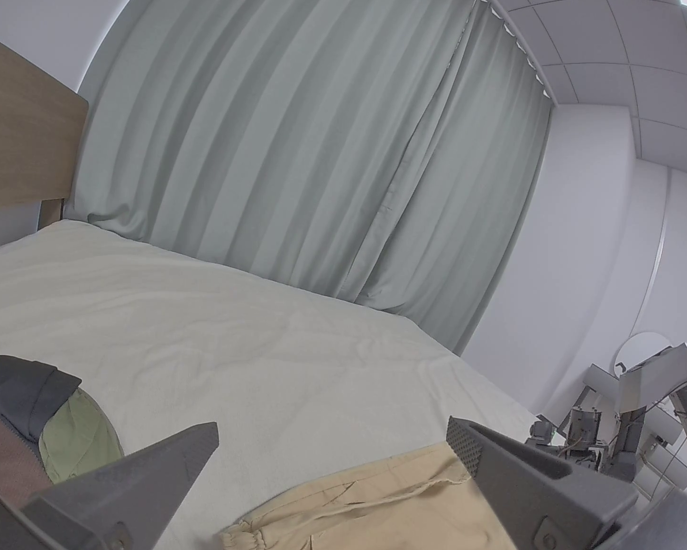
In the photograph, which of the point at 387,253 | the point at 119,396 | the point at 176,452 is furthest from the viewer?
the point at 387,253

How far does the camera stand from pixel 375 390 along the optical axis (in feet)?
1.805

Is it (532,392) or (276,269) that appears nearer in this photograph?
(276,269)

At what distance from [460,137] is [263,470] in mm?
1772

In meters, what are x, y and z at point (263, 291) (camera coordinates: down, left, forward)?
(0.059, 0.309, 0.921)

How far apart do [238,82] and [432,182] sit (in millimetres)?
1114

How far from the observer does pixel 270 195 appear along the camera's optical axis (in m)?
1.051

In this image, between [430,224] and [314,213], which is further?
[430,224]

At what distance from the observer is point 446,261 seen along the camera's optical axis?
1.635 metres

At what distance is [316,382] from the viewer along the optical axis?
1.593 ft

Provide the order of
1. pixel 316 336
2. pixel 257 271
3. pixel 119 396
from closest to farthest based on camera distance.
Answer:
1. pixel 119 396
2. pixel 316 336
3. pixel 257 271

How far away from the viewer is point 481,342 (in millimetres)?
1936

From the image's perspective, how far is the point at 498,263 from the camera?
6.242ft

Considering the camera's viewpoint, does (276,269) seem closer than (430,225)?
Yes

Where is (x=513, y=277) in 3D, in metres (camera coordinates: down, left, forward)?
(-0.009, -1.448, 1.877)

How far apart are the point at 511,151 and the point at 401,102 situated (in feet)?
3.564

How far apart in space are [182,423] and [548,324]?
2.337 metres

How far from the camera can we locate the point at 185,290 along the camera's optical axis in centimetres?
61.2

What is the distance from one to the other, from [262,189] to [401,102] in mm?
855

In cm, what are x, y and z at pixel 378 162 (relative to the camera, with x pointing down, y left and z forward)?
(-58.8, -18.6, 123.8)

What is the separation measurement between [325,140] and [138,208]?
2.853 feet

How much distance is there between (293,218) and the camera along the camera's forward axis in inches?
45.34

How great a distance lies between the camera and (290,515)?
0.184 m
